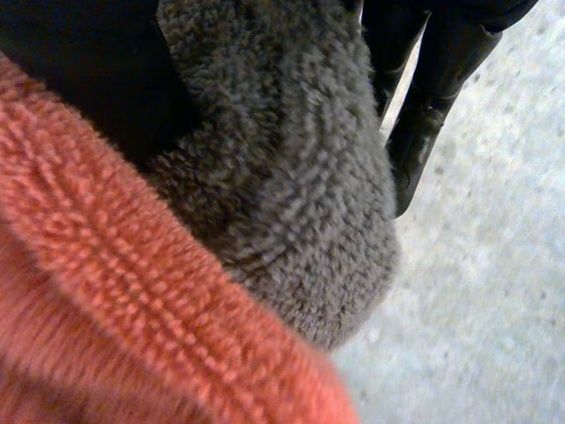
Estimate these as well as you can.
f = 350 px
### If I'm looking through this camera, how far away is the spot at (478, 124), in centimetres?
48.9

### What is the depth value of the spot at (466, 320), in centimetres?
48.8

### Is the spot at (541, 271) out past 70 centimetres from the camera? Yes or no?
no

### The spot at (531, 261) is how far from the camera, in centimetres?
48.4

